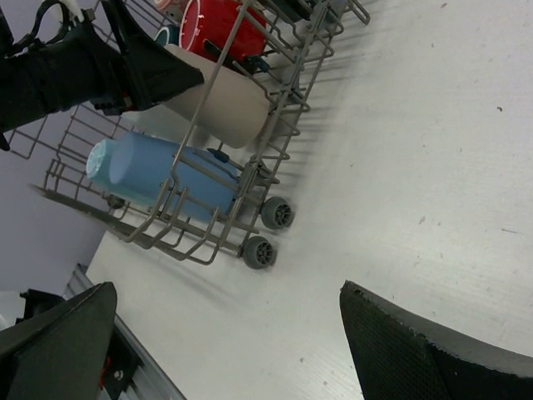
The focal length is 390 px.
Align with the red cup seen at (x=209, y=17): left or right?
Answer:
left
